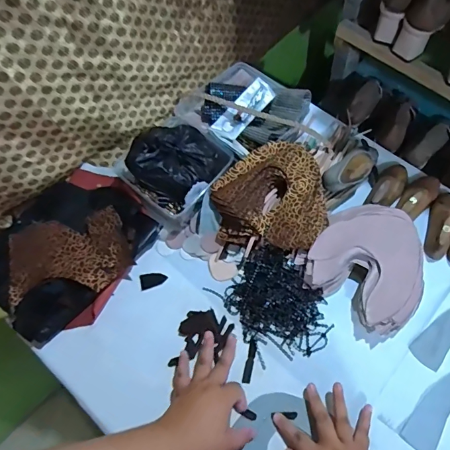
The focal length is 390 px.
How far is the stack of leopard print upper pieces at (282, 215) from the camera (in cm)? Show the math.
Opposite edges: (209, 198), (325, 198)
Physical size ≈ 19.7 cm
Size in pixels = 325 - 209 = 116 px
Depth = focal length × physical size / size in pixels = 390 × 19.7 / 116 = 66.2 cm
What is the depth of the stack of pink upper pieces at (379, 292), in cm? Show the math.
Opposite edges: (376, 204), (377, 334)
Physical size ≈ 21.4 cm
Size in pixels = √((377 - 376)² + (334 - 204)²) = 130 px
Depth = focal length × physical size / size in pixels = 390 × 21.4 / 130 = 64.2 cm
